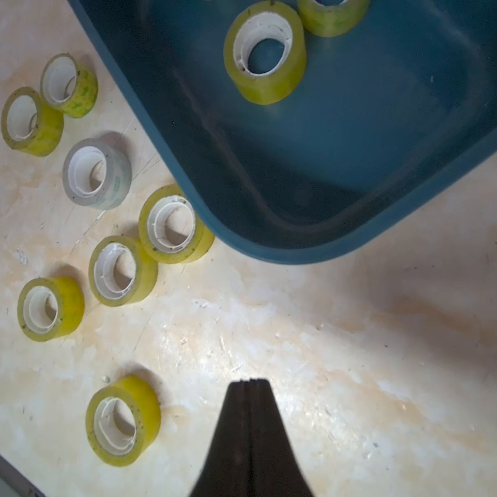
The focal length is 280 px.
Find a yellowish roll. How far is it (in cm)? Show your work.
Location: (269, 19)
Edges: (223, 57), (305, 47)
Span in pixels = √((305 − 223)² + (57 − 47)²) = 83 px
True span ≈ 4.9 cm
Depth = focal length × true span / span in pixels = 280 × 4.9 / 83 = 16.5 cm
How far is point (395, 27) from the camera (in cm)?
16.1
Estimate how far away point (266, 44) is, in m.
0.184
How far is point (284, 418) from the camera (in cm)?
17.1
